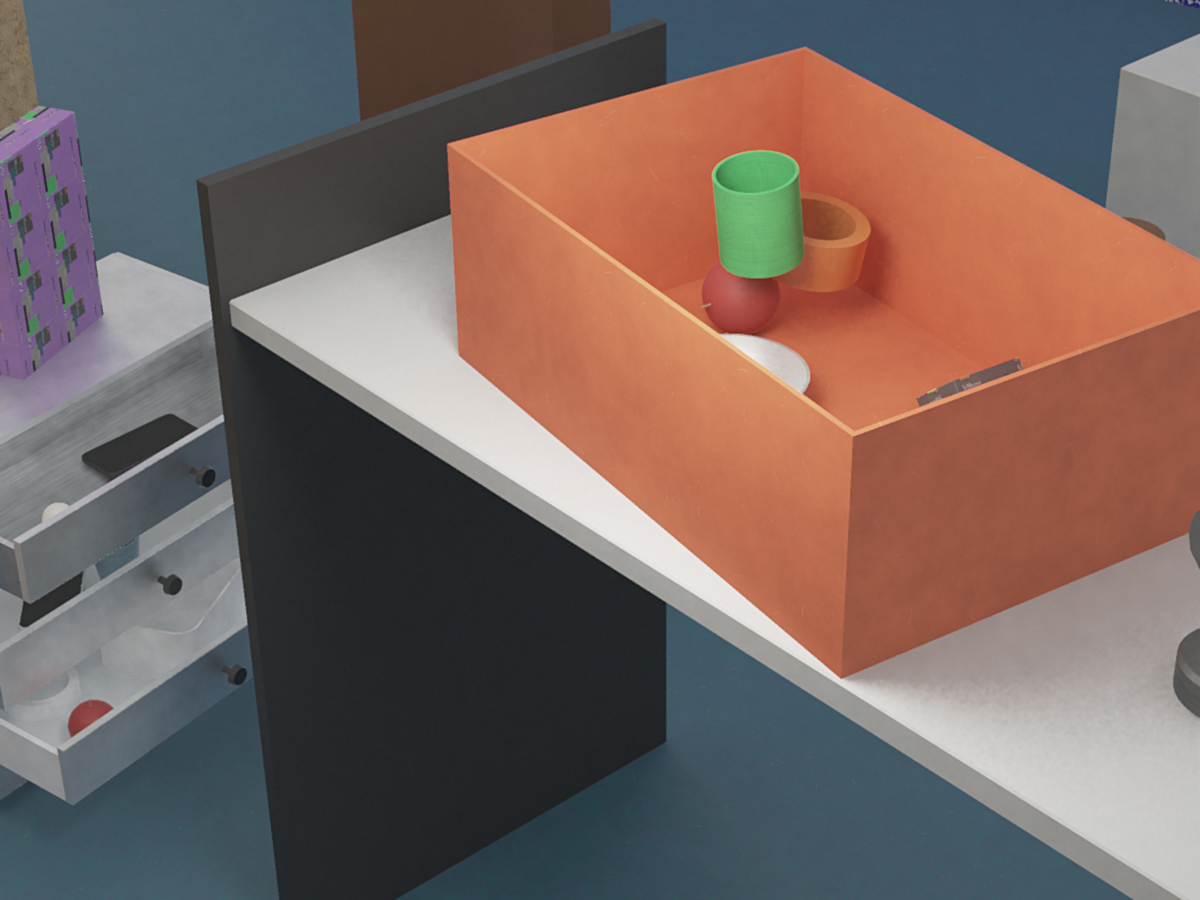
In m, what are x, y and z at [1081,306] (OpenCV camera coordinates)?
(0.420, -0.125, 2.076)

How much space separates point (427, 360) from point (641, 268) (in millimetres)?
236

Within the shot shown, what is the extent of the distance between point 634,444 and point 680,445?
0.078 m

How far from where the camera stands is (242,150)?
4.751 metres

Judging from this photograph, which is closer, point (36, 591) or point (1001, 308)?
point (1001, 308)

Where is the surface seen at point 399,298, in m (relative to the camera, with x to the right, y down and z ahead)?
(-0.199, -0.150, 2.364)

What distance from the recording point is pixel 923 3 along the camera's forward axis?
211.03 inches

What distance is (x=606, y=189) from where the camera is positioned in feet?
7.432

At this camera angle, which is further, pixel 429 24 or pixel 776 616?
pixel 429 24

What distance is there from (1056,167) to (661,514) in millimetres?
2819

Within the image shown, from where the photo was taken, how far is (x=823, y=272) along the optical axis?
2214 millimetres

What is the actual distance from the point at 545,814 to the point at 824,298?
3.193 feet

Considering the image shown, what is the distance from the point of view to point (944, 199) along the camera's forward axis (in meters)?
2.199

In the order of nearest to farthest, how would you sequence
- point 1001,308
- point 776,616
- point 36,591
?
point 776,616
point 1001,308
point 36,591

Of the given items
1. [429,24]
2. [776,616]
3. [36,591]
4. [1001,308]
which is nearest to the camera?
[776,616]

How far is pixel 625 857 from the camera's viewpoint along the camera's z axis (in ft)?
9.746

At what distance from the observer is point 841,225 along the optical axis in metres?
2.272

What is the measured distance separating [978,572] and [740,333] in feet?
1.572

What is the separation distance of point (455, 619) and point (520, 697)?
0.615 ft

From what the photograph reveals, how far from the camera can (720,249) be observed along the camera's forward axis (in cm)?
216.6

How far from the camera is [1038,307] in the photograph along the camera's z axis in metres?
2.128

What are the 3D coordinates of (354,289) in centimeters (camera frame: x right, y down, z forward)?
(-24.5, -16.0, 238.1)
